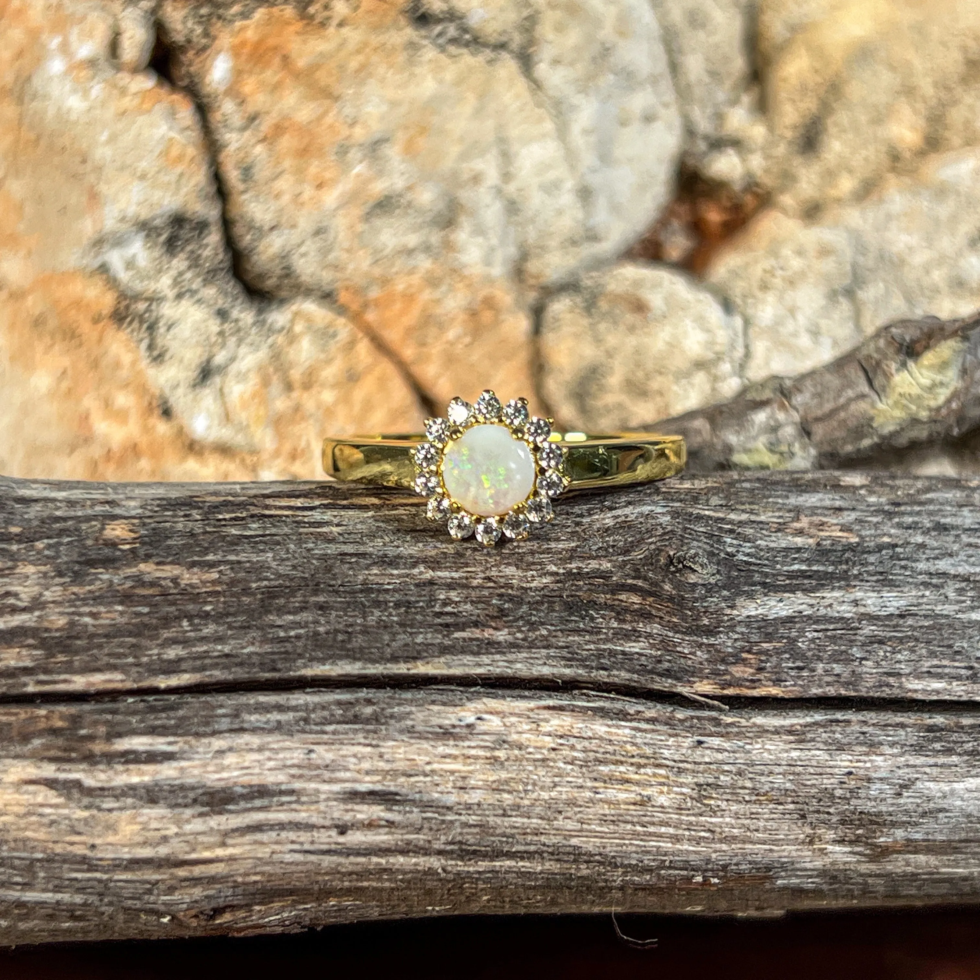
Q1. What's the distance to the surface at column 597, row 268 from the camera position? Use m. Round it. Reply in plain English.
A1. The camera depth at the surface at column 597, row 268 is 0.10 m.

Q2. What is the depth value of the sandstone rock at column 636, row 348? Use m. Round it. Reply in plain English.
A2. From the look of it, the sandstone rock at column 636, row 348 is 0.09 m from the camera.

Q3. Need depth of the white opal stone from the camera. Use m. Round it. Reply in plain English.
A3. From where the picture was taken, the white opal stone is about 0.06 m away.

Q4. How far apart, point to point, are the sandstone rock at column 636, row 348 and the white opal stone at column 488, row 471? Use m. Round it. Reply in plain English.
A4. The distance of the sandstone rock at column 636, row 348 from the white opal stone at column 488, row 471 is about 0.03 m.

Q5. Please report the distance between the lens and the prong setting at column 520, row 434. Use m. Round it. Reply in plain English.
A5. The picture puts the prong setting at column 520, row 434 at a depth of 0.07 m.

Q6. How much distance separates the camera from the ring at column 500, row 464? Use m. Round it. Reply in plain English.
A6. From where the picture was taken, the ring at column 500, row 464 is about 0.06 m away.

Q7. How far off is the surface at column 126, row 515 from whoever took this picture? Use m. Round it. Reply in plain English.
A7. In camera coordinates, the surface at column 126, row 515 has a depth of 0.06 m.

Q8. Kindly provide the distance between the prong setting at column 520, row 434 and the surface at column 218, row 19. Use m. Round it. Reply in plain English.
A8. A straight line from the prong setting at column 520, row 434 to the surface at column 218, row 19 would be 0.04 m long.

